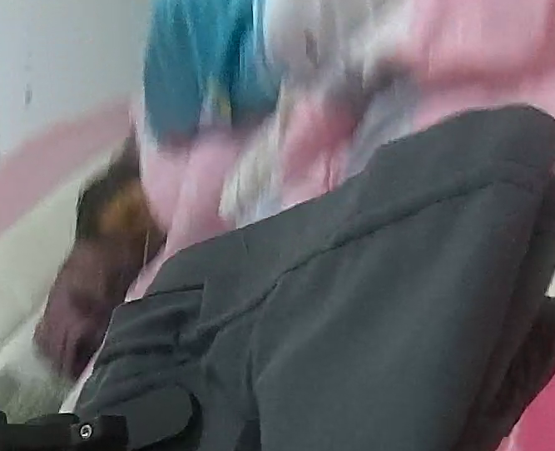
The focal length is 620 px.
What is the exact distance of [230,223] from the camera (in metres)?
0.923

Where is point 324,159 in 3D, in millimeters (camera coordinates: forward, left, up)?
(739, -54, 79)

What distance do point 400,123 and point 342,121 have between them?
3.91 inches

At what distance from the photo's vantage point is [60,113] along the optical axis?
1666 mm

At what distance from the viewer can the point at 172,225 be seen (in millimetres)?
992

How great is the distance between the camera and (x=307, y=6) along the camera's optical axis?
2.281ft

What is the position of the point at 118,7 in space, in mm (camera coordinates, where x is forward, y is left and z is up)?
(1998, 535, 748)

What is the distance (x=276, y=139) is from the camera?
2.711 ft

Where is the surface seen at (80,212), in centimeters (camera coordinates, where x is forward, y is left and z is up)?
(125.8, 40.6, 3.3)

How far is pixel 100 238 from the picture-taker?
120.5cm

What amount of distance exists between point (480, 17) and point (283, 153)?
1.105 feet

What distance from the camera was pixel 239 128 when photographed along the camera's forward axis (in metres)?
0.919

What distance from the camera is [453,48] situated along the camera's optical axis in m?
0.545

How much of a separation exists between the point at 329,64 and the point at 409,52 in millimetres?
144

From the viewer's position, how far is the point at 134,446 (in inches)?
9.47
